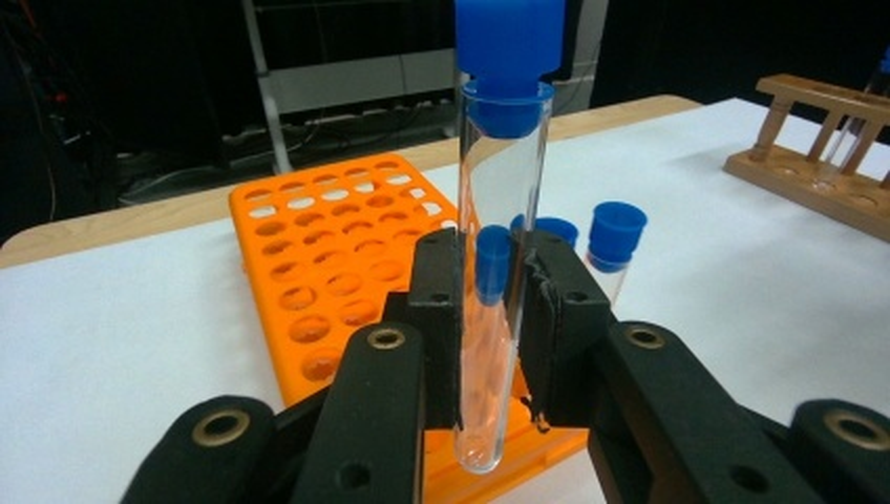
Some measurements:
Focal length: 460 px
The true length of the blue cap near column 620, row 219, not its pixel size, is one inch.
